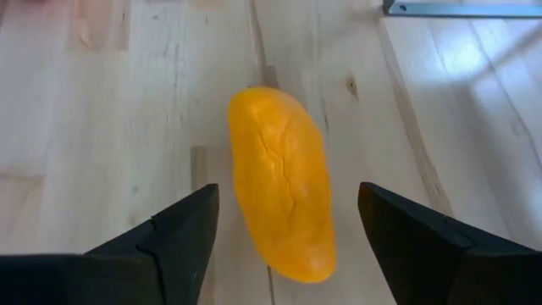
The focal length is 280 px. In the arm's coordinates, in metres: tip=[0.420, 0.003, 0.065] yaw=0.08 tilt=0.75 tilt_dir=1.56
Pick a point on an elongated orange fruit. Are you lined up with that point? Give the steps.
Elongated orange fruit: pixel (284, 181)
Where the gripper would land if lowered straight down: (286, 210)
Gap right in the image ≈ -0.002 m
Gap up in the image ≈ 0.013 m
Image right, in the arm's axes = (cos(yaw), sin(yaw)) = (cos(0.08), sin(0.08)) = (0.997, 0.080)
Image up, in the arm's axes = (-sin(yaw), cos(yaw)) = (-0.080, 0.997)
Move = gap right × image right + gap up × image up = -0.002 × (0.997, 0.080) + 0.013 × (-0.080, 0.997) = (-0.003, 0.013) m
New position = tip + move = (0.420, 0.003) + (-0.003, 0.013) = (0.417, 0.016) m
Length of the move = √((-0.003)² + 0.013²) = 0.013 m
Lined up (within 0.02 m)? 0.013 < 0.02, so yes
